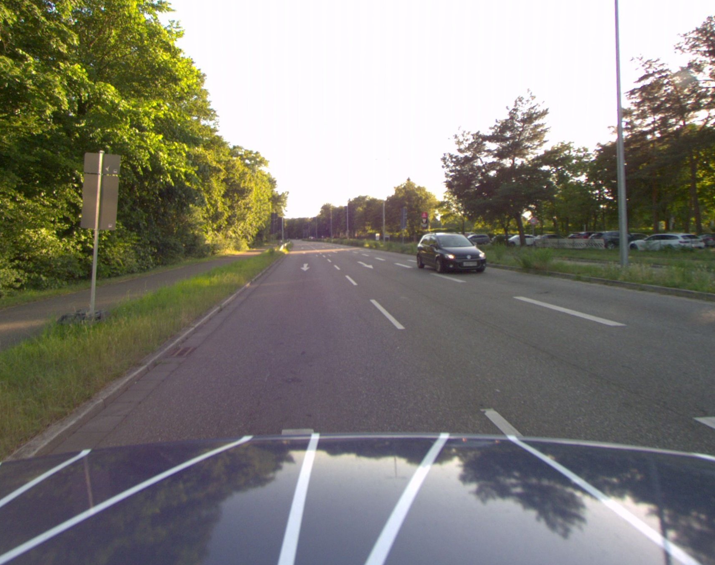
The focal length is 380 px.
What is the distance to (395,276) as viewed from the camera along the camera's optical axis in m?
15.5

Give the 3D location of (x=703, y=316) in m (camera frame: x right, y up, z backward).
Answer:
(6.17, -0.56, -7.78)

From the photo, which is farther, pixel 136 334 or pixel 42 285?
pixel 42 285

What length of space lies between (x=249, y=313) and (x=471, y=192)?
131 ft

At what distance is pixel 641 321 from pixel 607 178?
47.8 m

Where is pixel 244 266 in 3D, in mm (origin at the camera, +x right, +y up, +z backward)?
(-5502, 780, -17835)

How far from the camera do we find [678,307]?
879cm

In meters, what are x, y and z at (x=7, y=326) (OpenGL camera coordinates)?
(-6.56, -0.84, -6.56)

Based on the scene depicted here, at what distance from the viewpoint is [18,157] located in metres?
9.07

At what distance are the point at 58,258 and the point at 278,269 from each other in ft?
35.5

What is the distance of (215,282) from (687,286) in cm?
1219

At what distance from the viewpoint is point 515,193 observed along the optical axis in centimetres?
3548

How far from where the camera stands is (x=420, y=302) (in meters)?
9.72

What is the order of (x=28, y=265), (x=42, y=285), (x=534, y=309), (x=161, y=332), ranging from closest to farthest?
1. (x=161, y=332)
2. (x=534, y=309)
3. (x=42, y=285)
4. (x=28, y=265)

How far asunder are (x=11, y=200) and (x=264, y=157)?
55.7 meters

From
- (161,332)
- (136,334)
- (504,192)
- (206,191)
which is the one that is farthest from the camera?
(504,192)

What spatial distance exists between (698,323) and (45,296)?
1455 cm

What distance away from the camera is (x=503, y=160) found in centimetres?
3833

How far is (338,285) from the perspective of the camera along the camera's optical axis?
13.0 meters

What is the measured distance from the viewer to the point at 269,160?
62.9 m

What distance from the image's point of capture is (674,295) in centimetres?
930

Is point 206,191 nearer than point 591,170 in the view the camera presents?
Yes

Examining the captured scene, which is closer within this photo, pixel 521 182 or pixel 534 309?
pixel 534 309
